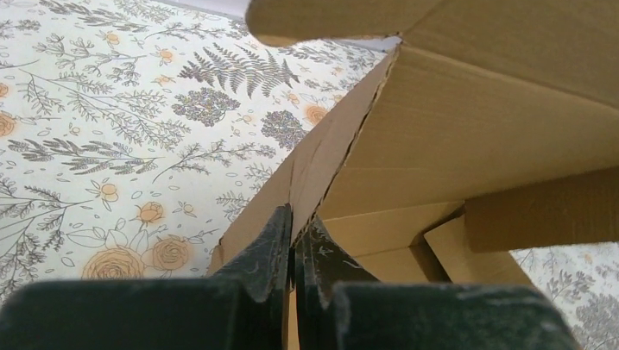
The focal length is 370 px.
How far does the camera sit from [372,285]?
0.03 meters

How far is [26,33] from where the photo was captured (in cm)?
35.6

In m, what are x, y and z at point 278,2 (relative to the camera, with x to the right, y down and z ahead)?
(-0.006, -0.033, 0.071)

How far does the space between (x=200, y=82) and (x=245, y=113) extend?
0.06 meters

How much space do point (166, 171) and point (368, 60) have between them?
15.59 inches

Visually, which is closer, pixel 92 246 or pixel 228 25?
pixel 92 246

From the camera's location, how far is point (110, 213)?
284mm

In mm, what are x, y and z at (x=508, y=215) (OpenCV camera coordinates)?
(168, 34, 316)

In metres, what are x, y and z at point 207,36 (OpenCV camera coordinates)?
(-0.131, -0.178, 0.470)

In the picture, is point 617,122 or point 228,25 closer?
point 617,122

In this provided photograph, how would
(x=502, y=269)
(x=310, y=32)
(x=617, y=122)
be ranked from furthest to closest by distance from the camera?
(x=502, y=269) > (x=617, y=122) > (x=310, y=32)

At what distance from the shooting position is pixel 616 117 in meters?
0.17

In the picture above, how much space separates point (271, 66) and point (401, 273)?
303 millimetres

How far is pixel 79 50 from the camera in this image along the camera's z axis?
0.37 m

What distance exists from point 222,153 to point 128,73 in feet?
0.44

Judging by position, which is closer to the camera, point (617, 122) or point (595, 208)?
point (617, 122)

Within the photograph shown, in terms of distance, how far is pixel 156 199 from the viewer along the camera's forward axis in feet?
1.00

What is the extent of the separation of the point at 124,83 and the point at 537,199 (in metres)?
0.39

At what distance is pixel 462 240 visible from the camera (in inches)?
13.60

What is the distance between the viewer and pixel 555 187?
0.28 m

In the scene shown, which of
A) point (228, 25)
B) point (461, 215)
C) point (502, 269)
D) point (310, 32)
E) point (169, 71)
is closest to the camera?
point (310, 32)

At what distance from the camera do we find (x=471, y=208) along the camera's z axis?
1.129 feet

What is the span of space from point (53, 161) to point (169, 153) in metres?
0.09
